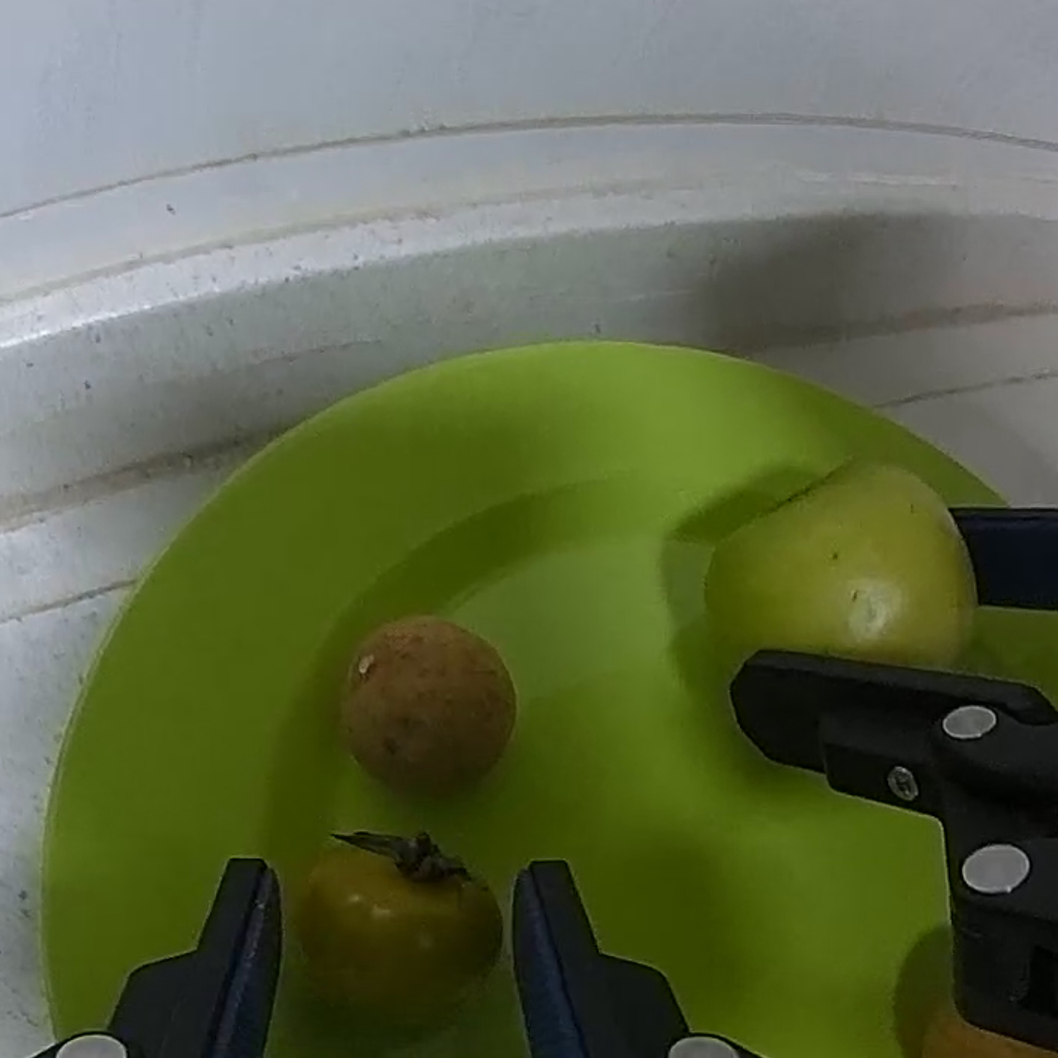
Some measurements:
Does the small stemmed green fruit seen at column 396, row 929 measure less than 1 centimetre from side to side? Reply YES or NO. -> NO
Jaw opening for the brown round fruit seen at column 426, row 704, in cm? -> 2.7 centimetres
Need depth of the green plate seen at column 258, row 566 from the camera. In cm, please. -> 15.9 centimetres
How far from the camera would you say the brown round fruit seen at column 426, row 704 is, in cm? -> 13.6 centimetres
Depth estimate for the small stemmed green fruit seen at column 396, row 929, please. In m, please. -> 0.110 metres
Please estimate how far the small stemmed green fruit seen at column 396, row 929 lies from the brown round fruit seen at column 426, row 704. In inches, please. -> 1.5 inches
